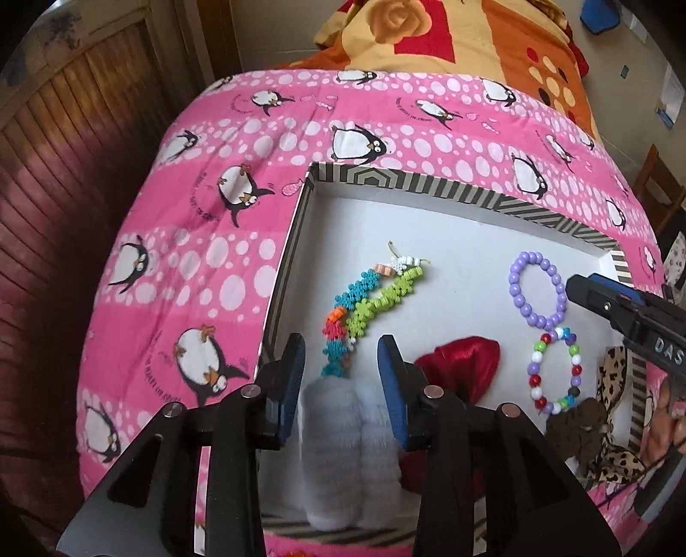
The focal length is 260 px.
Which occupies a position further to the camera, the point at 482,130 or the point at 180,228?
the point at 482,130

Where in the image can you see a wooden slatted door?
(64, 150)

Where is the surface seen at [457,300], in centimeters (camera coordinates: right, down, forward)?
(8.0, 1.4, 16.8)

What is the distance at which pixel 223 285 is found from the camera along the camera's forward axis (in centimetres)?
16.9

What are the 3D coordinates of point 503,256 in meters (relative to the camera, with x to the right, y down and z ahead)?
(0.133, -0.020, 0.184)

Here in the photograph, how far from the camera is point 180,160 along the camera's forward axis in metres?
0.204

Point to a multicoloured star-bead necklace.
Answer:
(365, 304)

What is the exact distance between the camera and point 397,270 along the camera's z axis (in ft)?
0.555

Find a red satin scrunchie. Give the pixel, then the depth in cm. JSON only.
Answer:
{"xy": [463, 364], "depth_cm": 13.4}

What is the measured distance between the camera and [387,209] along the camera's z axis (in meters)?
0.196

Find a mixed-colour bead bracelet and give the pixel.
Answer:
[557, 370]

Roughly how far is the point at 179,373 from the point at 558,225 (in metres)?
0.322

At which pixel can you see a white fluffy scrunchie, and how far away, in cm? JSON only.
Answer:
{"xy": [347, 449], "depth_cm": 9.6}

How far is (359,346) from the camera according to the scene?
0.508 ft

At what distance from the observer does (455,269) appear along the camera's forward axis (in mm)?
177

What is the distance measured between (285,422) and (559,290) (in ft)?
0.747

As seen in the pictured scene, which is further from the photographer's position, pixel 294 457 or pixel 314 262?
pixel 314 262

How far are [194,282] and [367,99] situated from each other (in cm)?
25.9

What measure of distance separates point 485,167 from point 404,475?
26.8cm

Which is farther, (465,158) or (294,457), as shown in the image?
(465,158)

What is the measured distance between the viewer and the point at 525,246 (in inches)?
7.44

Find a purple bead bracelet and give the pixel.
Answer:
(537,289)

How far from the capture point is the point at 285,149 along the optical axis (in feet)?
0.716
